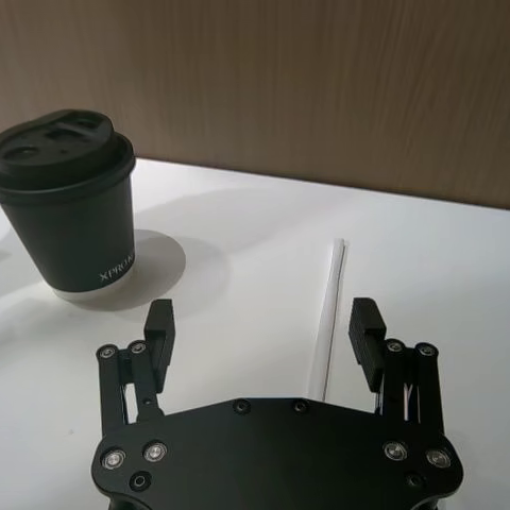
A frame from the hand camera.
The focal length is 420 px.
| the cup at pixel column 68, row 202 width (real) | 8.3 centimetres |
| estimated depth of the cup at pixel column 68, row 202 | 22.9 centimetres |
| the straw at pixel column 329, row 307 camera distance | 29.0 centimetres |
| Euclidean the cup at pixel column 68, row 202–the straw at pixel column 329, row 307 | 18.1 centimetres |
